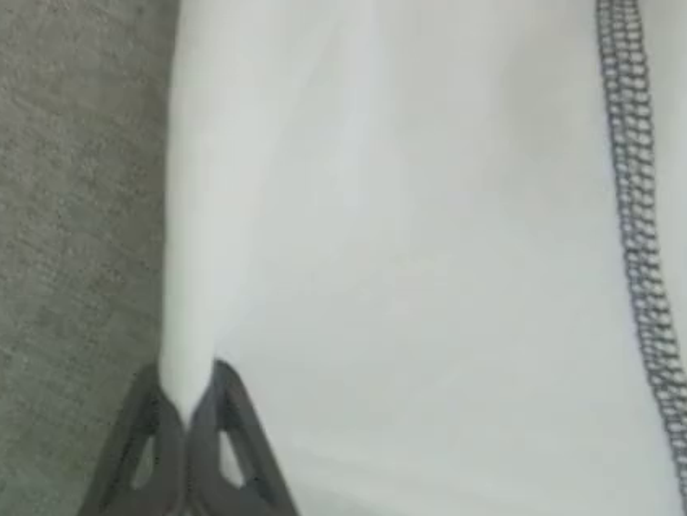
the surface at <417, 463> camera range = 15.7cm
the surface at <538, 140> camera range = 18.9cm
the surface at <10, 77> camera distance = 14.1cm
